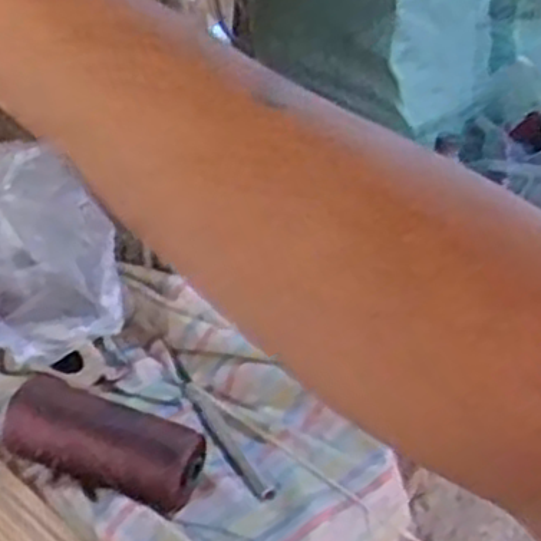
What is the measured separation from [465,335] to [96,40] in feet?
0.41

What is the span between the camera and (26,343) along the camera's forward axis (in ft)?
2.70

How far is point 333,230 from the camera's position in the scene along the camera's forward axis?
264mm

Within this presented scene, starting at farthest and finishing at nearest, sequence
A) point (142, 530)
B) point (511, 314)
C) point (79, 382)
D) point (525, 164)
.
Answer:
point (525, 164), point (79, 382), point (142, 530), point (511, 314)

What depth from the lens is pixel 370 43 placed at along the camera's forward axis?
1244 millimetres

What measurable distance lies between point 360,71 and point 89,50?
1062mm

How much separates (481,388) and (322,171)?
7.6 centimetres

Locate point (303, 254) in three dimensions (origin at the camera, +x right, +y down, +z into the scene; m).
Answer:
(0.009, -0.004, 0.266)

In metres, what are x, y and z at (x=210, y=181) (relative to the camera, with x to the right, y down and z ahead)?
(-0.016, -0.024, 0.262)

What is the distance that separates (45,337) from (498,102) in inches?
29.97

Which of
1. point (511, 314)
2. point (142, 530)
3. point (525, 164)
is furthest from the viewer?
point (525, 164)

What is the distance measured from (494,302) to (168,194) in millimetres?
94

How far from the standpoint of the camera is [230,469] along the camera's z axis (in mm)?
797

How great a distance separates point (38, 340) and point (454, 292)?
0.62 meters

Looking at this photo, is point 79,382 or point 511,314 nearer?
point 511,314

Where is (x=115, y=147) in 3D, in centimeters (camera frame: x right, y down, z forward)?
(-4.2, -3.4, 26.6)

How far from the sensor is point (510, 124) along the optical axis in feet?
4.37

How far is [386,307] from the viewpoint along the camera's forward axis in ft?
0.89

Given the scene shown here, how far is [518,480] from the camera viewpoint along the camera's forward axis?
287mm

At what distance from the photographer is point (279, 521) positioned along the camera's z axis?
74.8 centimetres

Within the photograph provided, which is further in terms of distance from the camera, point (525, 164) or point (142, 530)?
point (525, 164)

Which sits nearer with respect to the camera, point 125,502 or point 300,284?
point 300,284

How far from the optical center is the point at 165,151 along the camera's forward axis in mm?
260
